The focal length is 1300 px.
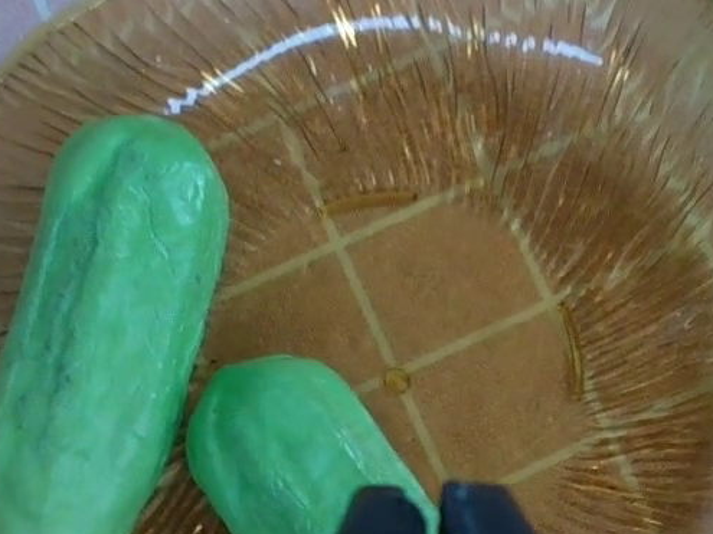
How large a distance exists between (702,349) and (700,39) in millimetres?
84

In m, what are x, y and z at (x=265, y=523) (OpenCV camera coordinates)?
(-0.021, 0.058, 0.297)

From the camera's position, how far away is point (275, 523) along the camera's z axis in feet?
0.971

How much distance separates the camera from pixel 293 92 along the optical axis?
34.7 centimetres

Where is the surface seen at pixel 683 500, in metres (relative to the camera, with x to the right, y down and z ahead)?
(0.088, 0.063, 0.348)

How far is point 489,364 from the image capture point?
354 millimetres

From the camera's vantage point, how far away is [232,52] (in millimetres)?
330

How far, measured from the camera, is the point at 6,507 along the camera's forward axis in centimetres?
29.7

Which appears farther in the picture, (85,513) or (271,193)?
(271,193)

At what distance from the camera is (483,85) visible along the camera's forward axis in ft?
1.171

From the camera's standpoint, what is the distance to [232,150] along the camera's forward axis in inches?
13.72

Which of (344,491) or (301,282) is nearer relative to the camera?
(344,491)

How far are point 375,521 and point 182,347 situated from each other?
0.679 ft

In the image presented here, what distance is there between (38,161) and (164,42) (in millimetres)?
42

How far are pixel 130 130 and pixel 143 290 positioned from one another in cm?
3.9

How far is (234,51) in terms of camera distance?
0.330 meters

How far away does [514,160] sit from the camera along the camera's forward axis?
359mm

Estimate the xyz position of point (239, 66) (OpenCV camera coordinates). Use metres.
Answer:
(-0.030, -0.051, 0.334)

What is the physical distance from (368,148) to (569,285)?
0.067m

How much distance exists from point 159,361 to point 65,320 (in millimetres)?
23

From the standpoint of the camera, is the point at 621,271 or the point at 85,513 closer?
the point at 85,513
